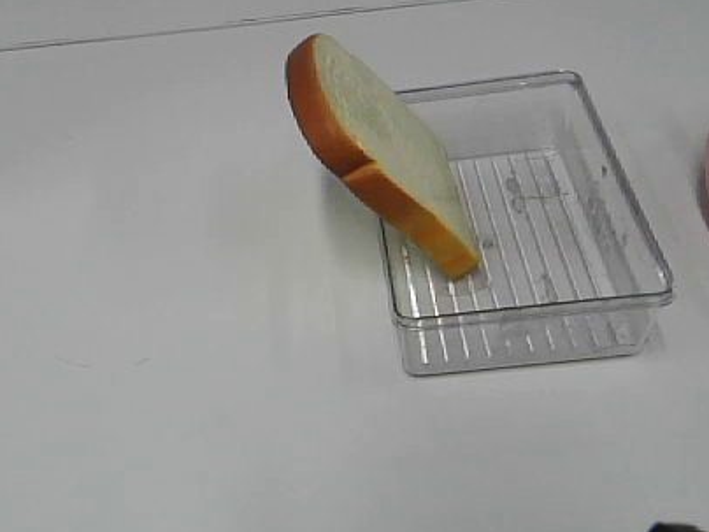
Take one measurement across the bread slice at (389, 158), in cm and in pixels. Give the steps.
Real size ≈ 14.5 cm
Edges: (288, 57), (478, 247)
Size in pixels = √((478 − 288)² + (247 − 57)²) = 269 px
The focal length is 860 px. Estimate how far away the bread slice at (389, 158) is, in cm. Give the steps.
Distance = focal length × real size / size in pixels = 860 × 14.5 / 269 = 46.4 cm
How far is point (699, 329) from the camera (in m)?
0.451
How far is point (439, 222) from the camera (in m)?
0.456
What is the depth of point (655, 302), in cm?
40.2
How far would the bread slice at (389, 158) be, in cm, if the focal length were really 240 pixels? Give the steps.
Distance = focal length × real size / size in pixels = 240 × 14.5 / 269 = 12.9 cm
